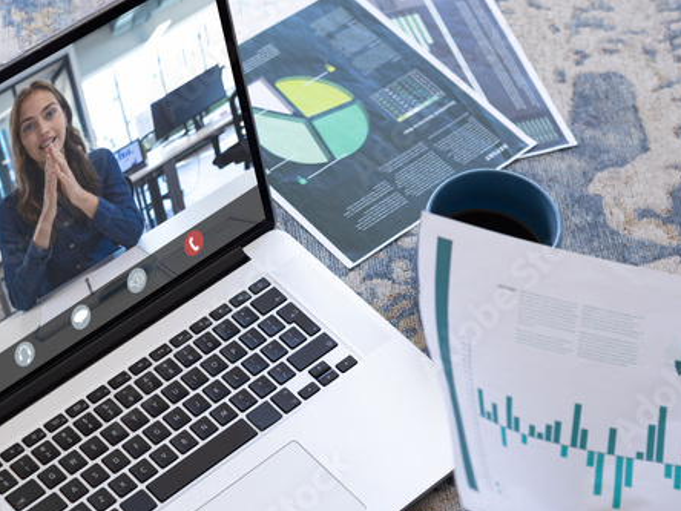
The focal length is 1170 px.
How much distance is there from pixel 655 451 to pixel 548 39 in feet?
2.16

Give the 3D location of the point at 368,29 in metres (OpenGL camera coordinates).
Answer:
(0.03, 0.24, -1.27)

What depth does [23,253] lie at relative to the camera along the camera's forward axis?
85cm

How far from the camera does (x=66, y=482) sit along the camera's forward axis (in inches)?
34.1

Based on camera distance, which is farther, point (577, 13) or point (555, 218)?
point (577, 13)

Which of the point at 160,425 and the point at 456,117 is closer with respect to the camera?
the point at 160,425

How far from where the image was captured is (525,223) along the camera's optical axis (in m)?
0.94

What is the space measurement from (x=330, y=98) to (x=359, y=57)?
6cm

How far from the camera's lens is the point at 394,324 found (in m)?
1.08

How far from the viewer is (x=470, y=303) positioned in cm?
76

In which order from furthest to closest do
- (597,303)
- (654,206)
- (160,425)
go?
(654,206)
(160,425)
(597,303)

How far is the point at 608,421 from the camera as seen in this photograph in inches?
30.0

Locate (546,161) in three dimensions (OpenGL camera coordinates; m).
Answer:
(0.21, 0.09, -1.21)

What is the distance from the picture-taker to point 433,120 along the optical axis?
47.4 inches

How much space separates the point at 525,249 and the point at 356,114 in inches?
18.9

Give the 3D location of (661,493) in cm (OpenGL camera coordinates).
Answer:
(21, -16, -76)

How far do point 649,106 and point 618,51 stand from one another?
3.1 inches

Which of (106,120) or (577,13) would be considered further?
(577,13)

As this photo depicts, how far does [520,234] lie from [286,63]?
39cm

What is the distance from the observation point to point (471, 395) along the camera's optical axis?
0.76 metres

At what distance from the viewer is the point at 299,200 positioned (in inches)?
44.8

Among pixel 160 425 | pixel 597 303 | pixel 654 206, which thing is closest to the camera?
pixel 597 303

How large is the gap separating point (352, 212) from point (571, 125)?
27 centimetres
